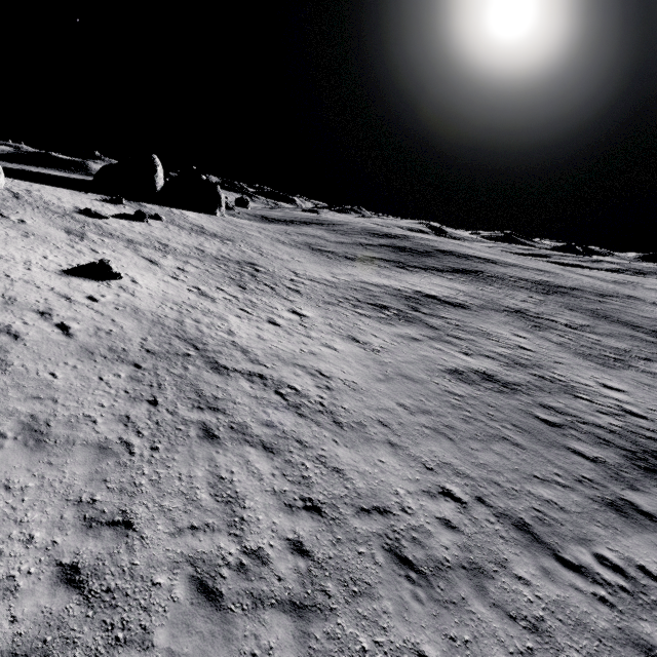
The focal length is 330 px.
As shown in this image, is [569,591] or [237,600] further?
[569,591]

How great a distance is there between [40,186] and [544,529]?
4946cm

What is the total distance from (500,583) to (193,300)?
721 inches

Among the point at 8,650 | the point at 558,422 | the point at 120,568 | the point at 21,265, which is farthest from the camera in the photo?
the point at 21,265

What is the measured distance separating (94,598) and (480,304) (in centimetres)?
3670

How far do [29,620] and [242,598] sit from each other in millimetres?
3219

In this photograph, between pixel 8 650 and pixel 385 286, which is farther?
pixel 385 286

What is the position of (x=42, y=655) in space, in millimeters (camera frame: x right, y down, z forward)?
(-4141, 4736, 4758)

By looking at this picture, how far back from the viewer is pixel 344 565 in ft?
23.2

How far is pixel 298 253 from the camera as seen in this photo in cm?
4700

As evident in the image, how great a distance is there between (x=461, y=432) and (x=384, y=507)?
5590mm

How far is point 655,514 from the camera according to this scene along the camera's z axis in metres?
10.5

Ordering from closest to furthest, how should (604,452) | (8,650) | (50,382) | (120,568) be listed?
(8,650)
(120,568)
(50,382)
(604,452)

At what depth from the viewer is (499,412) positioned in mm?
14922

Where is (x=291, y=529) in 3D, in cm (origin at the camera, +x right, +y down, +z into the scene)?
(-86, 462, 755)

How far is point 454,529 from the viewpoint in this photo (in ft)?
28.2

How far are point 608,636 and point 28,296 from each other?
21230mm

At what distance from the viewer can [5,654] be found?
4668 mm

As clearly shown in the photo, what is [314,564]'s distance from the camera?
6.96m

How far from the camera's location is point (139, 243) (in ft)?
90.9

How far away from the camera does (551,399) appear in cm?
1703

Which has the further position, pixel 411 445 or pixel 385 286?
pixel 385 286

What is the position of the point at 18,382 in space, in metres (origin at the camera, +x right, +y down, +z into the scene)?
(-8.72, 1.52, 9.25)
